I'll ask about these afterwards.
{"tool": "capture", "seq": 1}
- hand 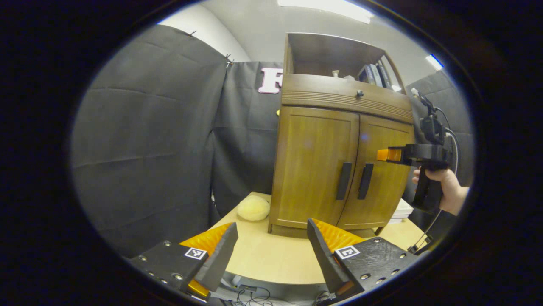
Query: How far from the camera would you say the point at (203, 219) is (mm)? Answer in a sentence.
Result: I'd estimate 926 mm.
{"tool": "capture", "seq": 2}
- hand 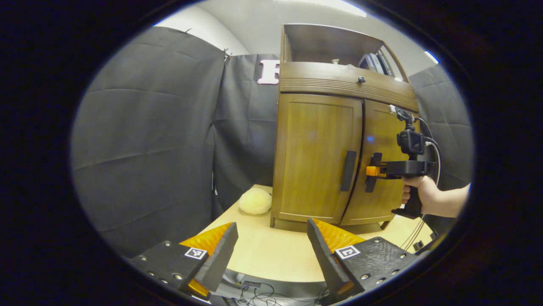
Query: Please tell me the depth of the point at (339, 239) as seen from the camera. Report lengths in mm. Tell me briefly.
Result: Close to 87 mm.
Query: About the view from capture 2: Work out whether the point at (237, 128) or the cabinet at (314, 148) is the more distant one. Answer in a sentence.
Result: The more distant is the point at (237, 128).
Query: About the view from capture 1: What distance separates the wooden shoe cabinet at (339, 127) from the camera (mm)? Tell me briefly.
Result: 434 mm, roughly.
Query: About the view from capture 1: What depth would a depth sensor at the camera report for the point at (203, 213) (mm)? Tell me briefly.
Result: About 932 mm.
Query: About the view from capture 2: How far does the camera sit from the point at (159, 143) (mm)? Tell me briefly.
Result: 590 mm, roughly.
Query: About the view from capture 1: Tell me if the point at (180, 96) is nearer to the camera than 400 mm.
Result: no
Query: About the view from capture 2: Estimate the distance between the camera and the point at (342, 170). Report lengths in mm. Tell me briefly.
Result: Maybe 429 mm.
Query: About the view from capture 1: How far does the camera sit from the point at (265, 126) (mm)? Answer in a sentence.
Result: Its depth is about 1036 mm.
